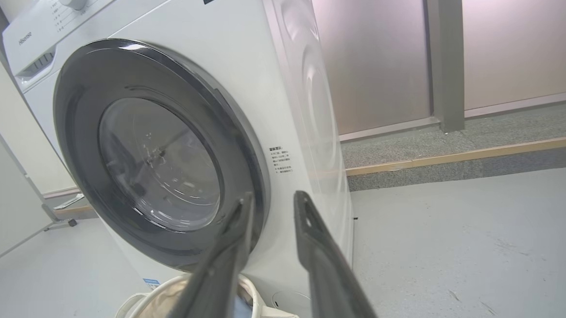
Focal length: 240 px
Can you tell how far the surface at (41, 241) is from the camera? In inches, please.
65.5 inches.
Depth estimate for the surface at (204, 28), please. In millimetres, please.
Estimated at 349 millimetres.
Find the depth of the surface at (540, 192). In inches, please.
32.1 inches, roughly.
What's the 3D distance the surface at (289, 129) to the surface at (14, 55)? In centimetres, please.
It comes to 66.9 centimetres.
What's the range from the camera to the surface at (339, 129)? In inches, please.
The depth is 52.5 inches.
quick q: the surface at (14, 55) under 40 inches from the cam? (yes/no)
Yes
